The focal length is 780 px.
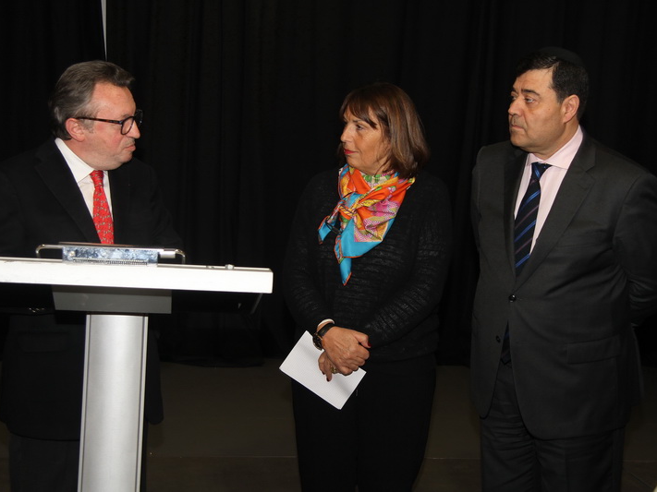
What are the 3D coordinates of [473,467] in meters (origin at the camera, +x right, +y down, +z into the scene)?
(0.71, 1.09, 3.80)

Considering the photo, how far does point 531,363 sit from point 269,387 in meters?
2.94

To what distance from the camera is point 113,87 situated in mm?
2213

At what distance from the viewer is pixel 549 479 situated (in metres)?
2.38

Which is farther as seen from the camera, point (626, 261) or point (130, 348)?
point (626, 261)

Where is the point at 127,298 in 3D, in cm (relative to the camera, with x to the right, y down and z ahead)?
(-40, 10, 154)

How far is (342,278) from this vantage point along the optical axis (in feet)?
8.12

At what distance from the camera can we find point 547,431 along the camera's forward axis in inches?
92.0

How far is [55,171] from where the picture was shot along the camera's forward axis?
84.0 inches

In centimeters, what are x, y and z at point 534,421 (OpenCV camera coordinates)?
(63, 53, 235)

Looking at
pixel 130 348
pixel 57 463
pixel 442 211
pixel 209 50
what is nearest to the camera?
pixel 130 348

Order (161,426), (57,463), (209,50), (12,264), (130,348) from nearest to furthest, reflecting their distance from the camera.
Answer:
(12,264) → (130,348) → (57,463) → (161,426) → (209,50)

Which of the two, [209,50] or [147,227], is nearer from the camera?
[147,227]

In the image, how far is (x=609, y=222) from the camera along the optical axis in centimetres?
227

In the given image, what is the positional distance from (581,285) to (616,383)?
13.1 inches

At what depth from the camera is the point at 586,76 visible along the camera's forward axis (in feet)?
7.92

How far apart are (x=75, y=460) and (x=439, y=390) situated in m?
3.33

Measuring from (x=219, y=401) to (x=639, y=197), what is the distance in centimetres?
314

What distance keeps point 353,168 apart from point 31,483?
1.33 meters

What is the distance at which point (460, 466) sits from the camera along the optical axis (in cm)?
381

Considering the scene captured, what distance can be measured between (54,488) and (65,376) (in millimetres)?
310

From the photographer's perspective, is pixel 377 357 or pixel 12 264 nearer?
pixel 12 264

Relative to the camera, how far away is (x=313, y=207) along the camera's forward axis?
8.48 feet
